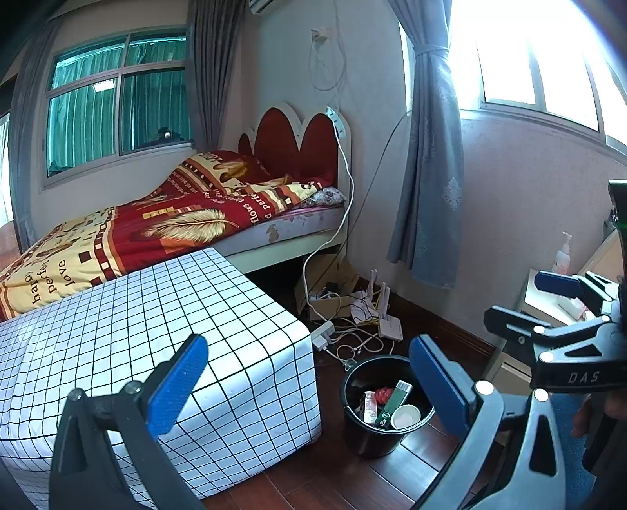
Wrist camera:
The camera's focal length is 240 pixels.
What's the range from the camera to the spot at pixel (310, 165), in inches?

51.2

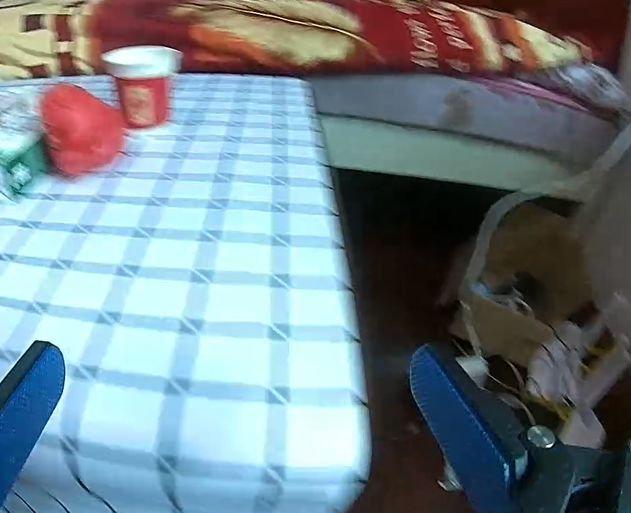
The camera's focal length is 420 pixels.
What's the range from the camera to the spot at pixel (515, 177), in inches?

30.7

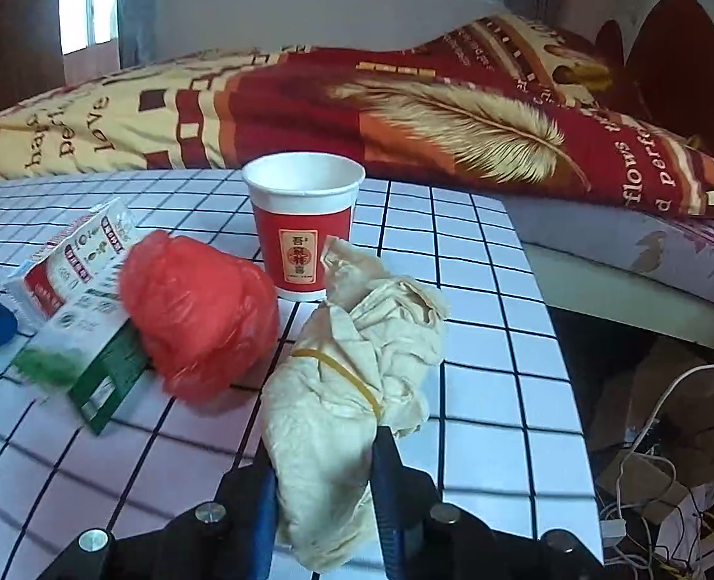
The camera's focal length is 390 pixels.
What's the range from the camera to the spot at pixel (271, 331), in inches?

7.5

